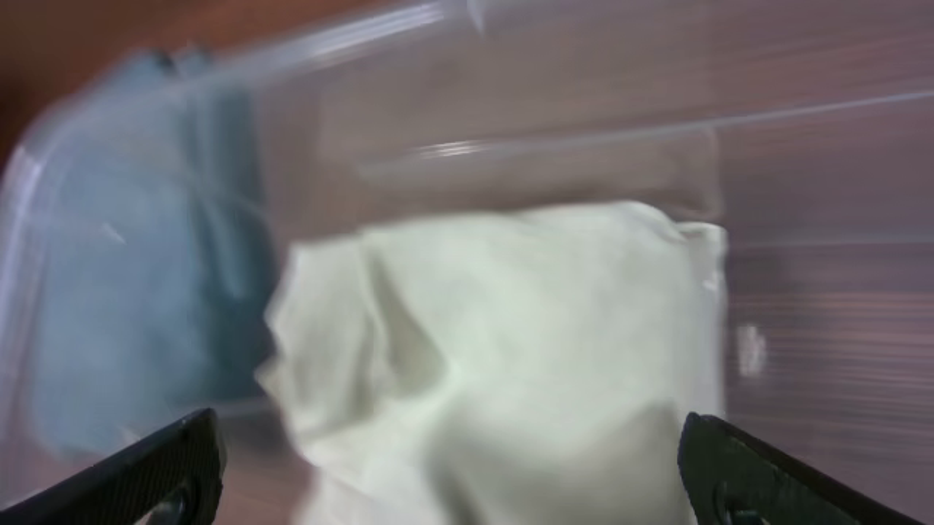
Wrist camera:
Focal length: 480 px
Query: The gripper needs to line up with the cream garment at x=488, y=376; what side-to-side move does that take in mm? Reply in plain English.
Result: 7mm to the right, roughly.
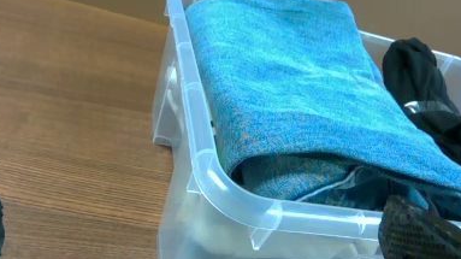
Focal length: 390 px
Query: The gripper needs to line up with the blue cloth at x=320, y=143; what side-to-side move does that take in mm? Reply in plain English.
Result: 69mm to the right, roughly.
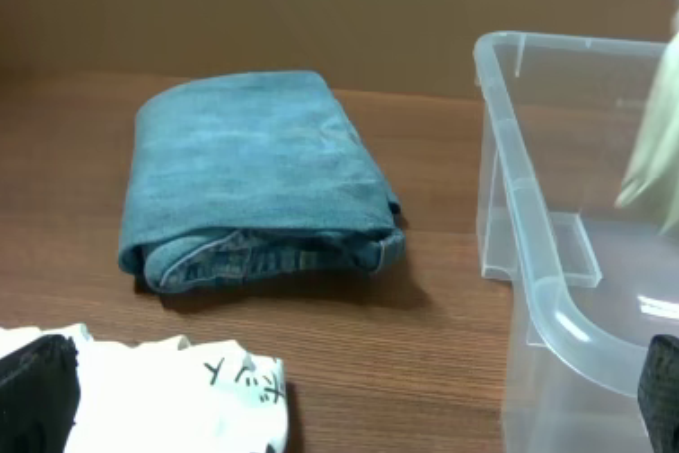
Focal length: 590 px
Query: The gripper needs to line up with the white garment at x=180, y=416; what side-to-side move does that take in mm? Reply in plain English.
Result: 76mm to the left, roughly.
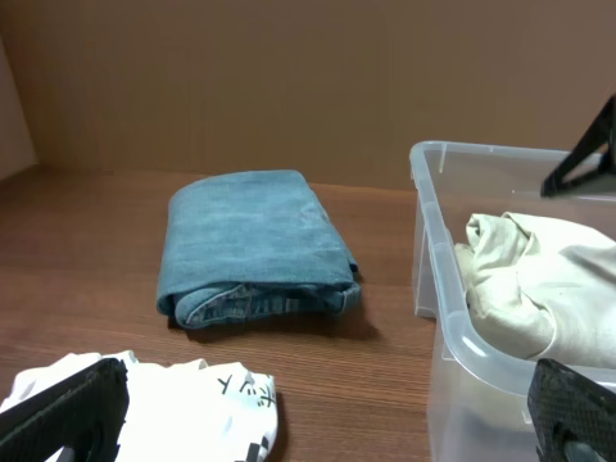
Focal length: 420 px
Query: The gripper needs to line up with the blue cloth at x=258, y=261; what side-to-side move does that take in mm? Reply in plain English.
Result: 63mm to the left, roughly.
